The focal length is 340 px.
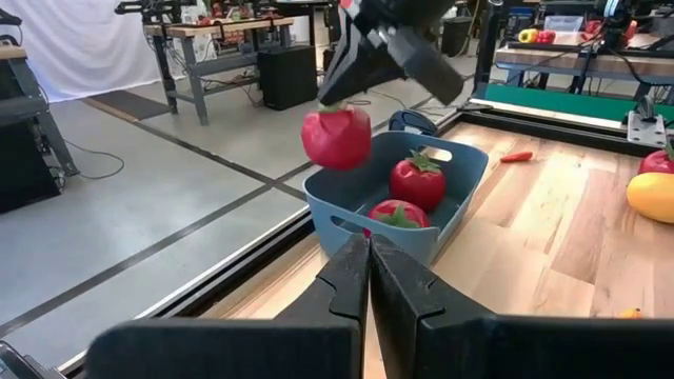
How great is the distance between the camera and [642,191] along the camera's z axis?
40.5cm

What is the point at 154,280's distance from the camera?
1.59 m

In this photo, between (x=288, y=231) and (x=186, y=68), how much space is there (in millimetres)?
3549

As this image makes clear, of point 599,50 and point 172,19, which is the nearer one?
point 599,50

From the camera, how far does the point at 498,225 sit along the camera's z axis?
16.17 inches

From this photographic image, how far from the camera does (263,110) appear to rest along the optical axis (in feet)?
12.62

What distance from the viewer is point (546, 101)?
1.37 metres

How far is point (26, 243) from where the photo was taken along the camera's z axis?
1.85 metres

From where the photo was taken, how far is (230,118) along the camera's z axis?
3.63m

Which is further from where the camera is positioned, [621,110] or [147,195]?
[147,195]

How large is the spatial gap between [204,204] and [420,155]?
78.66 inches

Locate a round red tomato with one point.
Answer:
(336, 137)

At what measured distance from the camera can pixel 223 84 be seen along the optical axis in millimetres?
4084

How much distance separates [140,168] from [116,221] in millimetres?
748

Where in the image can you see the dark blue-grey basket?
(358, 200)

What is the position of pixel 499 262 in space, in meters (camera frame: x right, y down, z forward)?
(0.168, 0.074, 0.356)

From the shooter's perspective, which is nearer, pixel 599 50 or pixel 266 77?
pixel 599 50

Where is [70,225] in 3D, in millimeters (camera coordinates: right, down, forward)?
(-1590, 198, 1993)

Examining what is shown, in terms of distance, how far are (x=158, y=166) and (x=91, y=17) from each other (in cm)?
285.0
